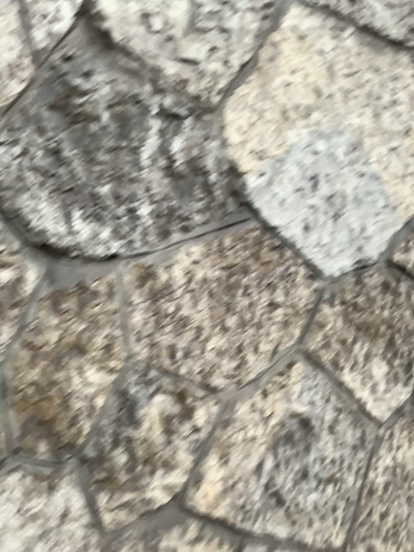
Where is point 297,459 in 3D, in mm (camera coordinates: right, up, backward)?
(223, -462, -1107)

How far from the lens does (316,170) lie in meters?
1.06

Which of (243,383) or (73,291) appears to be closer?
(73,291)

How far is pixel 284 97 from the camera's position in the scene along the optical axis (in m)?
1.02

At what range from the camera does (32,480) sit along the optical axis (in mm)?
936

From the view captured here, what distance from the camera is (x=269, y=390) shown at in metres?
1.06

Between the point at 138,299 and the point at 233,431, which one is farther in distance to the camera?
the point at 233,431

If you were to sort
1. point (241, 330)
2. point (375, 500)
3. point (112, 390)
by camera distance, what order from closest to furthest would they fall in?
point (112, 390) → point (241, 330) → point (375, 500)

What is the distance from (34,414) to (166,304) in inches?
13.7

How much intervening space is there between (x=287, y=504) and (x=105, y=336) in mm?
616

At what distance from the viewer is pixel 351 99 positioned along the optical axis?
3.50ft

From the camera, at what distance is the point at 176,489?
3.36 feet

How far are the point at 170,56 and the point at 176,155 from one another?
0.67ft

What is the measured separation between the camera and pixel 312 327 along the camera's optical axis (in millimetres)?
1078

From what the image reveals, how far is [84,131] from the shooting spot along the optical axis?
3.00 ft

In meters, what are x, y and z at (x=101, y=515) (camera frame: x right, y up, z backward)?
(-0.23, -0.53, -0.98)

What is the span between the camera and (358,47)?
41.8 inches

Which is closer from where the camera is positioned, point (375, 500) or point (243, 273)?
point (243, 273)

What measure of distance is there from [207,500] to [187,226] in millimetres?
630

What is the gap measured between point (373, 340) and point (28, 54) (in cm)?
100

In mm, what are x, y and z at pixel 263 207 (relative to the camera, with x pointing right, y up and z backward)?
(129, 143, -1028)

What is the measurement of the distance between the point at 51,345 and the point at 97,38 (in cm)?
63

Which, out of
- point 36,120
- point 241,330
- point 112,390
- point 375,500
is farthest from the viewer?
point 375,500
